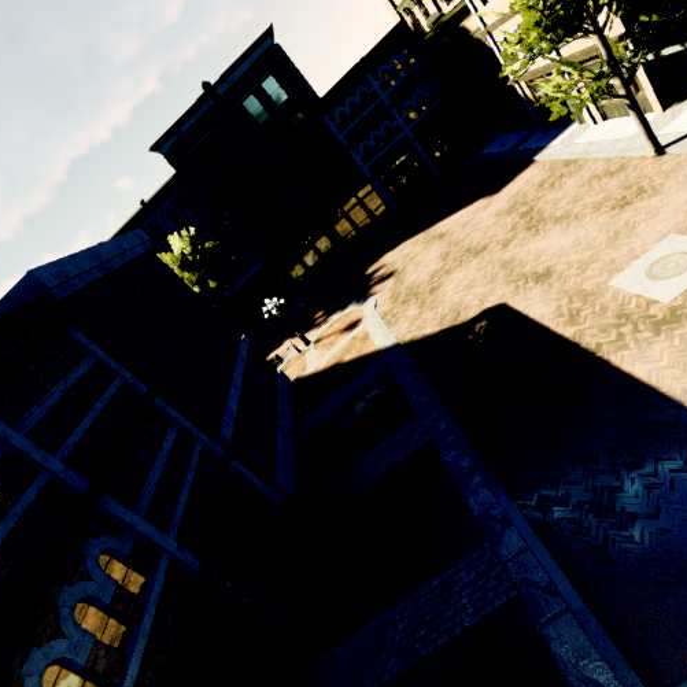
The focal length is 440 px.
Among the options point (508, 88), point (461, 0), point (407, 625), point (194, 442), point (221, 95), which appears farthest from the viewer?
point (221, 95)

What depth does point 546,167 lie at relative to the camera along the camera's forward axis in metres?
21.2

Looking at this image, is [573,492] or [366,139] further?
[366,139]

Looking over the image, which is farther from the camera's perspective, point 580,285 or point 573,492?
point 580,285

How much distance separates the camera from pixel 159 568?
8.39m

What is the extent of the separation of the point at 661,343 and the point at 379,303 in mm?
14391

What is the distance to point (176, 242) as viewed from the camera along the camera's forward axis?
31.4m

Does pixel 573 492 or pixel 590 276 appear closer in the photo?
pixel 573 492

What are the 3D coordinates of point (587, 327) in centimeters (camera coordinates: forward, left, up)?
(1183, -644, 44)

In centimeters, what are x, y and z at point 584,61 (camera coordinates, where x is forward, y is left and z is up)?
(1869, -1010, 1189)

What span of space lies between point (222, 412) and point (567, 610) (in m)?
11.2

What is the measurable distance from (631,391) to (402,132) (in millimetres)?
27582

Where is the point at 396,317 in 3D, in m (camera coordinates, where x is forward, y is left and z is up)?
(20.44, -2.43, 1.22)

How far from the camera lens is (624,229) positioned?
542 inches

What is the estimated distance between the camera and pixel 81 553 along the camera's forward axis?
24.2ft

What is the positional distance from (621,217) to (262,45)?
85.0ft

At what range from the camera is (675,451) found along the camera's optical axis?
8138 millimetres

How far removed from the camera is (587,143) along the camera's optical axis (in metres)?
19.7

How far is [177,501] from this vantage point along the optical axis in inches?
400

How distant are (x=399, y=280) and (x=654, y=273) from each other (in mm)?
13144

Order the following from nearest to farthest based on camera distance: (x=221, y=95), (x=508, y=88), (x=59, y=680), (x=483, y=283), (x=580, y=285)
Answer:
(x=59, y=680), (x=580, y=285), (x=483, y=283), (x=508, y=88), (x=221, y=95)

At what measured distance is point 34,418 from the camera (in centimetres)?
842

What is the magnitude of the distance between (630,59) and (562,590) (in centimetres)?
1700
